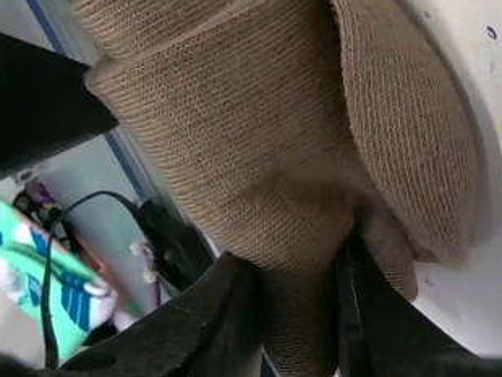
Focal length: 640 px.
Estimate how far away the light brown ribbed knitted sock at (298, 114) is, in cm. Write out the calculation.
Actual span ≈ 5.1 cm
Edge pixels: (176, 196), (422, 33)
Apparent span = √((422 − 176)² + (196 − 33)²) = 295 px
Distance from the camera = focal length × actual span ÷ apparent span = 640 × 5.1 ÷ 295 = 11.1 cm
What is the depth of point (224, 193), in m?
0.113
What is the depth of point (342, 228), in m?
0.121
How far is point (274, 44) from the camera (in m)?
0.107
